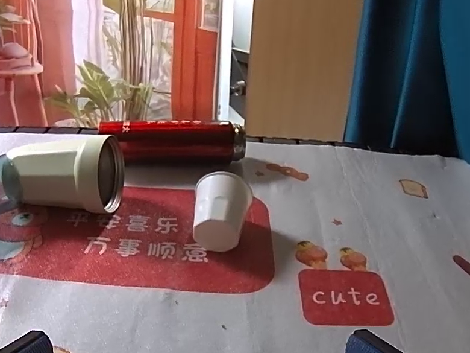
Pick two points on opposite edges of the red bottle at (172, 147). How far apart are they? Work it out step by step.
Physical size ≈ 5.7 cm
Endpoints: (172, 120), (172, 163)
Size in the image = 163 − 120 = 43 px
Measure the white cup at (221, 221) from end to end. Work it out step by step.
Physical size ≈ 8.6 cm
Endpoints: (220, 251), (225, 171)
Size in the image = √((225 − 220)² + (251 − 171)²) = 80 px
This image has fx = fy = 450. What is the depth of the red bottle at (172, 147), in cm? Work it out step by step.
Distance from the camera = focal length × physical size / size in the image = 450 × 5.7 / 43 = 59.7 cm
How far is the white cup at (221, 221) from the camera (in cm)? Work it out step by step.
Distance from the camera = focal length × physical size / size in the image = 450 × 8.6 / 80 = 48.4 cm
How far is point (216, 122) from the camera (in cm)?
59.5
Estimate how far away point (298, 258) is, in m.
0.470
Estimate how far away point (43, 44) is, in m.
1.071
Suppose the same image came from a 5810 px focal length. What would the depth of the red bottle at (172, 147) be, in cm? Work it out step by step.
Distance from the camera = focal length × physical size / size in the image = 5810 × 5.7 / 43 = 770.2 cm
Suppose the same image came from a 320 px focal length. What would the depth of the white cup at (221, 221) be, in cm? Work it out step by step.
Distance from the camera = focal length × physical size / size in the image = 320 × 8.6 / 80 = 34.4 cm
